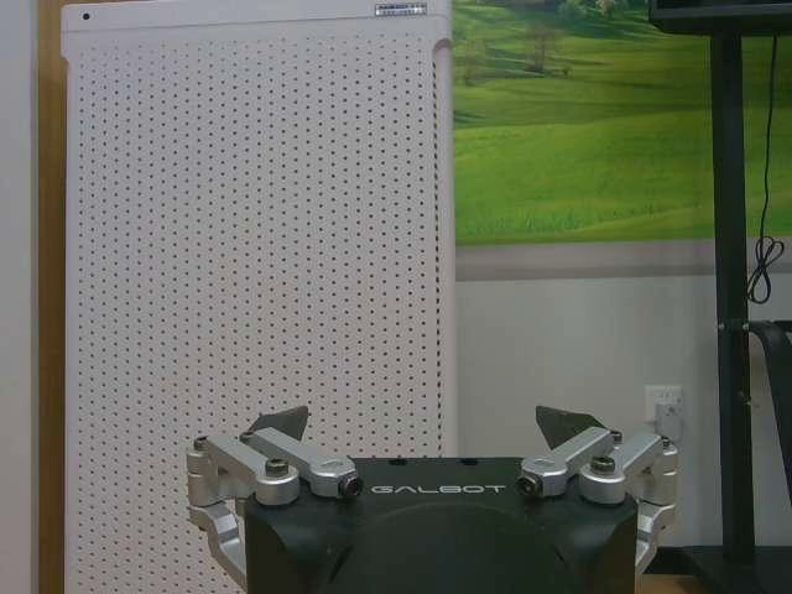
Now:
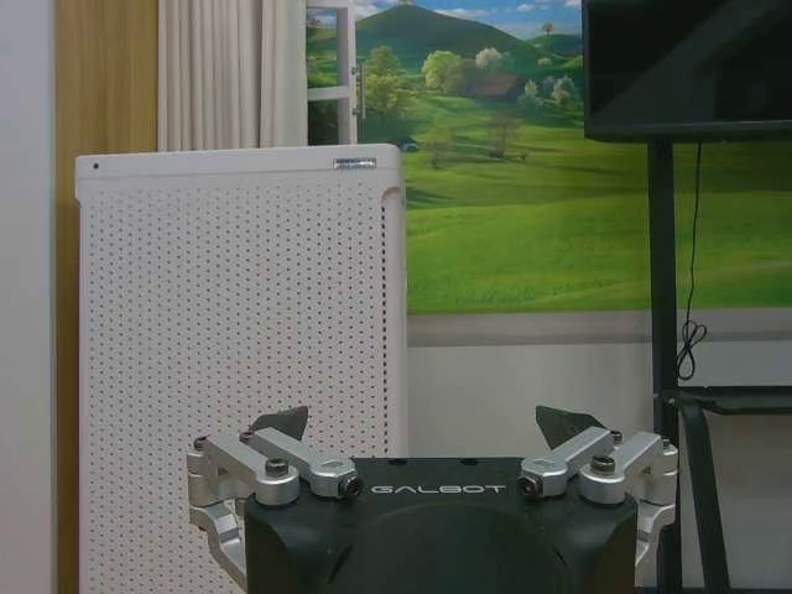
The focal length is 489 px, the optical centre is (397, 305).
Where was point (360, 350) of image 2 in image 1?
[408, 232]
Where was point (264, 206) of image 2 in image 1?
[291, 61]
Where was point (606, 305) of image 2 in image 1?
[659, 233]
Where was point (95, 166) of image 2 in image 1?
[86, 16]
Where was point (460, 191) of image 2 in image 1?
[496, 109]
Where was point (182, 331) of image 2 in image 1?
[191, 212]
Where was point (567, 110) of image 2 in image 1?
[614, 19]
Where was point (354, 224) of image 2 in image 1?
[400, 82]
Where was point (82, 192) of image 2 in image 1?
[70, 48]
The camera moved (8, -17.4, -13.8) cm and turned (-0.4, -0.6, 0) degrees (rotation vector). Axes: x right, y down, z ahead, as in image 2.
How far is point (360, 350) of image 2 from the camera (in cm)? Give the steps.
In image 1: (408, 232)
Lens distortion: small
With the camera's turn undone = (408, 232) rotated by (0.4, 0.6, 0) degrees = (413, 228)
Shift in y = 228 - 350 = -122 px
Pixels from centre = 228 - 305 = -77 px
Depth = (focal length * move down - pixels from centre * move ahead) / shift = (489 * (-17.4) - (-77) * (-13.8)) / (-122) = (-8508.6 - 1062.6) / (-122) = -9571.2 / (-122) = 78.5 cm
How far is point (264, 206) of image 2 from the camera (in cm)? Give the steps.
In image 1: (291, 61)
Lens distortion: small
With the camera's turn undone = (291, 61) rotated by (0.4, 0.6, 0) degrees = (296, 57)
Shift in y = 57 - 206 = -149 px
Pixels from centre = 57 - 305 = -248 px
Depth = (focal length * move down - pixels from centre * move ahead) / shift = (489 * (-17.4) - (-248) * (-13.8)) / (-149) = (-8508.6 - 3422.4) / (-149) = -11931 / (-149) = 80.1 cm
